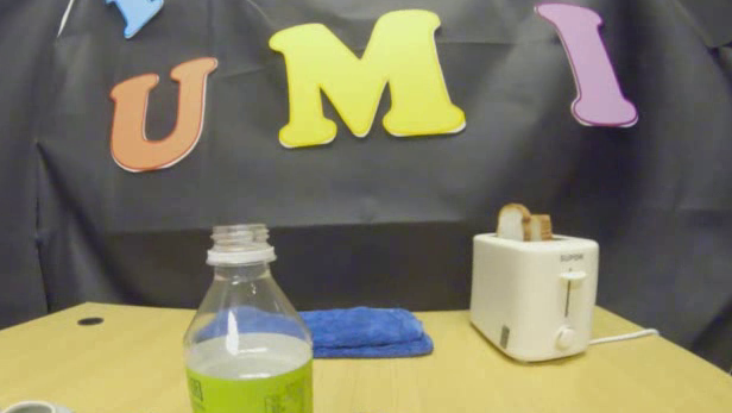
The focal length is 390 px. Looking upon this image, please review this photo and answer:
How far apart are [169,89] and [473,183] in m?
0.730

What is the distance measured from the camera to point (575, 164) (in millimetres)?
605

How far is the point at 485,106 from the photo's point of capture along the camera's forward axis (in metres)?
0.652

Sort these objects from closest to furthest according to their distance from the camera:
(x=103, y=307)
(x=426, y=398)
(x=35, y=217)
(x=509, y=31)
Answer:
(x=426, y=398) < (x=509, y=31) < (x=103, y=307) < (x=35, y=217)

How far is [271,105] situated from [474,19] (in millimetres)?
477

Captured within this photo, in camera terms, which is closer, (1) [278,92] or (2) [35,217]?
(1) [278,92]

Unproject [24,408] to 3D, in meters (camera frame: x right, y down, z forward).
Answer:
(-0.240, 0.166, 0.154)

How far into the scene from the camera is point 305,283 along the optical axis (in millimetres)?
709

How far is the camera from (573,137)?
602mm

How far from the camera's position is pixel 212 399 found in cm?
13.6

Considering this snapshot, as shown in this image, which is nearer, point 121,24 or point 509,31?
point 509,31

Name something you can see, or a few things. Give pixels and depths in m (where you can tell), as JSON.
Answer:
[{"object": "white toaster", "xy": [535, 296], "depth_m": 0.412}, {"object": "water bottle", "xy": [248, 400]}, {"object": "folded blue towel", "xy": [361, 330], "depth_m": 0.513}]

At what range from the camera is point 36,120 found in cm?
88.3

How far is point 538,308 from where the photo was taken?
40.9 cm

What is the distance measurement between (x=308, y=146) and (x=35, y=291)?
0.989m

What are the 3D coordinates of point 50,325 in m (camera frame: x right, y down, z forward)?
(-0.656, 0.276, 0.563)

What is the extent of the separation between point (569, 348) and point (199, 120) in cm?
84.9

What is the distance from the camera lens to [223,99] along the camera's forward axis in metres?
0.777
